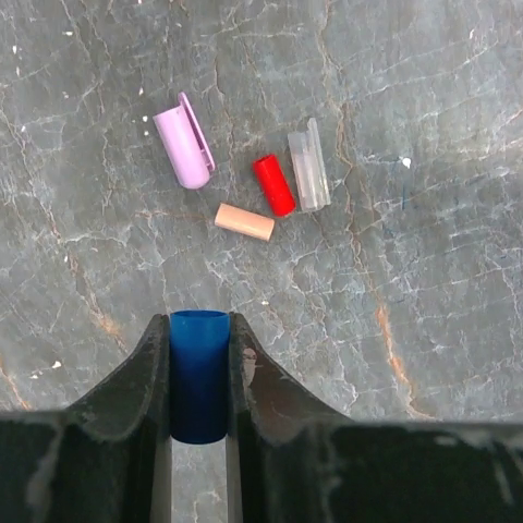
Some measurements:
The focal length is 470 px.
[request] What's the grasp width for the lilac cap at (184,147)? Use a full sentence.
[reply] The lilac cap at (184,147) measures 2.1 cm across.
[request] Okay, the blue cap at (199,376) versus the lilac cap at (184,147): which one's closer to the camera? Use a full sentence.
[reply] Between the blue cap at (199,376) and the lilac cap at (184,147), the one more in the foreground is the blue cap.
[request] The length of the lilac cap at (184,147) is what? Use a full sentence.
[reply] Measured along its longest side, the lilac cap at (184,147) is about 3.8 cm.
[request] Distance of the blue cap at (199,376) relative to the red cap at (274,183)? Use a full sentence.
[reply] In the real scene, the red cap at (274,183) and the blue cap at (199,376) are separated by 14.2 cm, point to point.
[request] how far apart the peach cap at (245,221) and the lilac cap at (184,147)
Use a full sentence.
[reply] The segment joining the peach cap at (245,221) and the lilac cap at (184,147) has a length of 5.1 cm.
